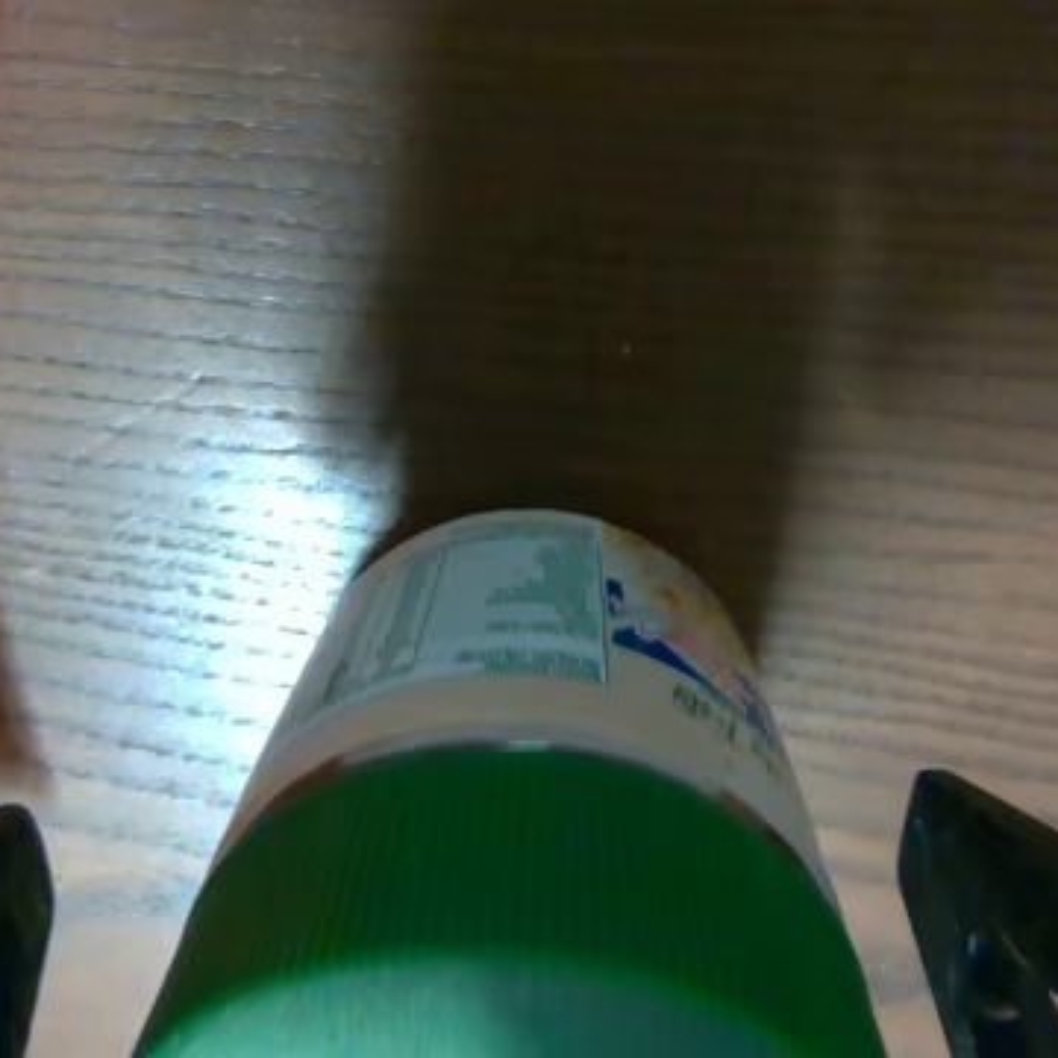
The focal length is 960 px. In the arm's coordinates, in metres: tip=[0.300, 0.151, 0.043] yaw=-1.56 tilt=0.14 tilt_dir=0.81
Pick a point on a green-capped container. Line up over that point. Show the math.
Green-capped container: pixel (515, 883)
Going straight down, the gripper lands at: (490, 634)
Gap right in the picture ~ 0.006 m
Gap up in the picture ~ 0.017 m (as if seen from straight overhead; perspective puts the point's pixel below the landing spot)
Picture right, in the arm's axes = (cos(yaw), sin(yaw)) = (cos(-1.56), sin(-1.56)) = (0.011, -1.000)
Picture up, in the arm's axes = (-sin(yaw), cos(yaw)) = (1.000, 0.011)
Move = gap right * picture right + gap up * picture up = 0.006 * (0.011, -1.000) + 0.017 * (1.000, 0.011) = (0.017, -0.006) m
Target = tip + move = (0.300, 0.151) + (0.017, -0.006) = (0.317, 0.145) m
Distance to move = sqrt(0.017**2 + (-0.006)**2) = 0.018 m
Lined up before the move (within 0.02 m)? 0.018 < 0.02, so yes
